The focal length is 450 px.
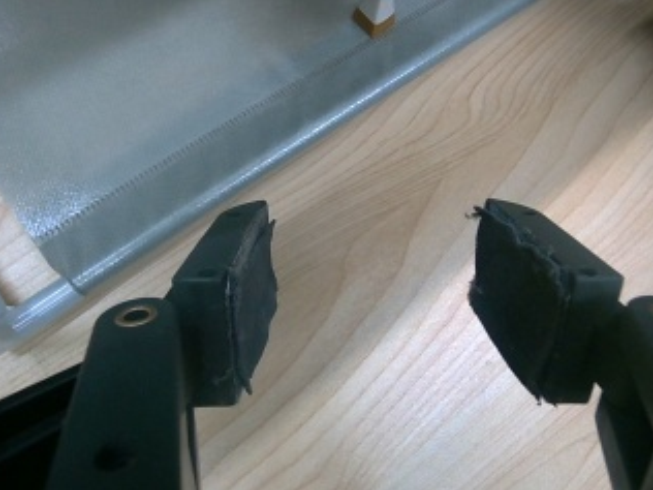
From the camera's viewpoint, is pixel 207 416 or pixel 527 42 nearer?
pixel 207 416

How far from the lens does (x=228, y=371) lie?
0.275 ft

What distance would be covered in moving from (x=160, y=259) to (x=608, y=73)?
24.5cm

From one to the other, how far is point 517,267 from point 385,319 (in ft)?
0.354

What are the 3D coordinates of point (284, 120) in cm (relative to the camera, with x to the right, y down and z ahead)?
(-1.9, -5.6, 20.4)

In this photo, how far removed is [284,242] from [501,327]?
115 millimetres

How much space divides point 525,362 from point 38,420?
0.282 feet

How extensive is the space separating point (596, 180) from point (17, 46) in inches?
10.80

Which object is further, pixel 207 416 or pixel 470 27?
pixel 470 27

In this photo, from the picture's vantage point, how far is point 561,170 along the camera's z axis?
21.8 centimetres

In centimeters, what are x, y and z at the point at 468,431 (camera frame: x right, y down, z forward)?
(6.1, 8.0, 18.9)

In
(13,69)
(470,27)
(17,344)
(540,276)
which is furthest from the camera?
(470,27)

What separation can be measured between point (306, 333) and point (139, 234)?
0.079 m

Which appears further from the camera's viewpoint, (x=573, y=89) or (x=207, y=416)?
(x=573, y=89)

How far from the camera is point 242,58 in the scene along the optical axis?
0.208 meters

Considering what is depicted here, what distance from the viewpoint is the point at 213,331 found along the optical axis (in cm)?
8.2

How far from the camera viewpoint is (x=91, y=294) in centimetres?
18.3

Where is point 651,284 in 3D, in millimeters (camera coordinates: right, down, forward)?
(160, 19, 212)

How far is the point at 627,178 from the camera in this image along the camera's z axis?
0.728 feet

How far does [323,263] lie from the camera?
19.6 centimetres

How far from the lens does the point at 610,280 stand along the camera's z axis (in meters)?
0.074

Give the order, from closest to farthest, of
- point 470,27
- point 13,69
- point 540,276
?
point 540,276 → point 13,69 → point 470,27

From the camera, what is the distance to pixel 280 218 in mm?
197
